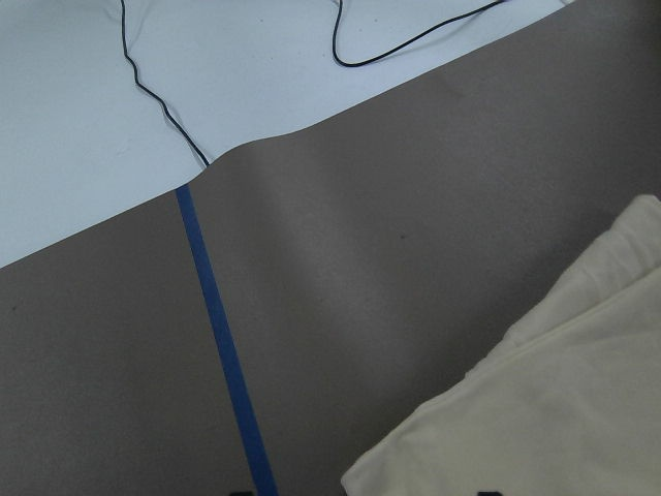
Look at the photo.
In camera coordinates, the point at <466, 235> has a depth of 28 cm.
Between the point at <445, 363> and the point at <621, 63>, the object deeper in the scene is the point at <621, 63>.
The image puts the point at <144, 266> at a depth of 32 cm.
